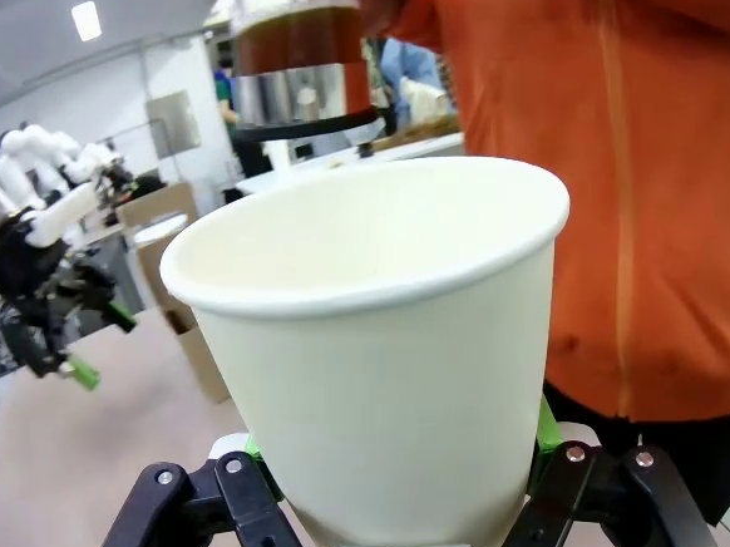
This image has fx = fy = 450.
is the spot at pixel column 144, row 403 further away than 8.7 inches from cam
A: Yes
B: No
A

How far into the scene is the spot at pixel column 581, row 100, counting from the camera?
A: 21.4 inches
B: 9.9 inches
B

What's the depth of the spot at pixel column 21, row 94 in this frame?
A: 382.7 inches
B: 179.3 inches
B

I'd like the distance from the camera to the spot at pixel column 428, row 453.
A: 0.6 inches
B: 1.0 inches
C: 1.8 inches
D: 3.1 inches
D

